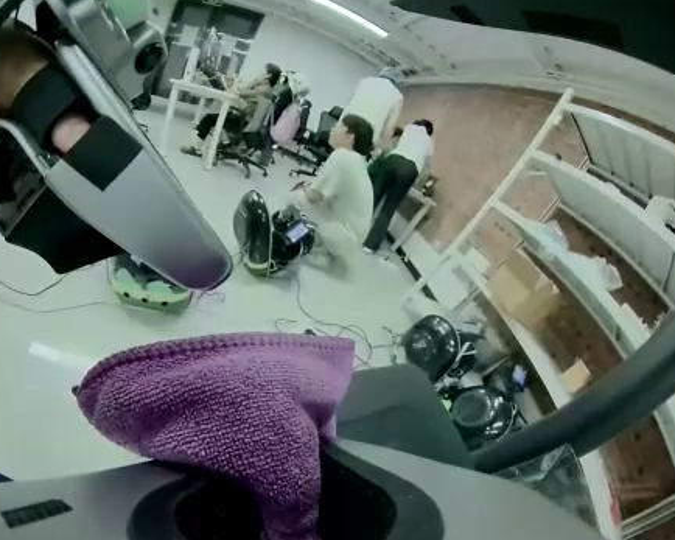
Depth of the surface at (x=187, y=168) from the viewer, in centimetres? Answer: 200.3 centimetres.
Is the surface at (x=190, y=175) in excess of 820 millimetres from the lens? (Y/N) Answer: Y.
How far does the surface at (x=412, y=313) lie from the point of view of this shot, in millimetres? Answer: 1976 millimetres.
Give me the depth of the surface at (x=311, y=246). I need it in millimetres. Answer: 1265 millimetres.
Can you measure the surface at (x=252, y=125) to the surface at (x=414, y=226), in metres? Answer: 2.157 metres.
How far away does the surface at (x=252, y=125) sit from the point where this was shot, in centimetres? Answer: 227.4 centimetres.
